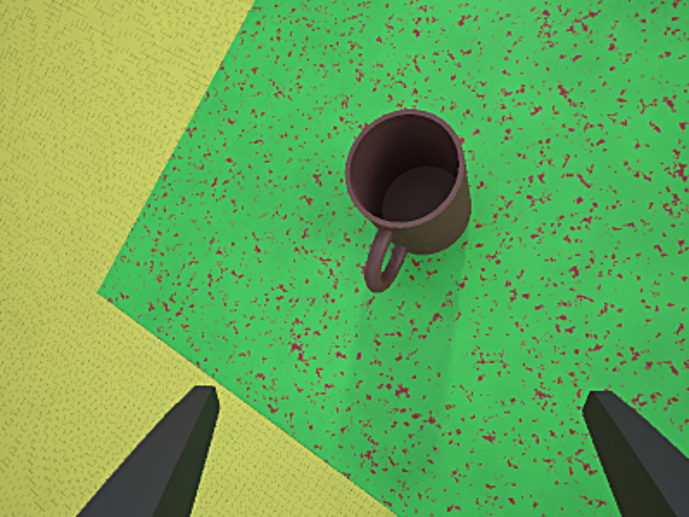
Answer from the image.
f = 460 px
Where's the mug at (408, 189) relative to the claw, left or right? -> right
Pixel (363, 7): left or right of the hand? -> left
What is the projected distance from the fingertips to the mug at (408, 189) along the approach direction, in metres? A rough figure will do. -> 0.23 m
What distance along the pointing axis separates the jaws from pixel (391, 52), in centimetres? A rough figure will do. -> 31 cm
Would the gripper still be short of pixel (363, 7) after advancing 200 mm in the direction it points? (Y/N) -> Y
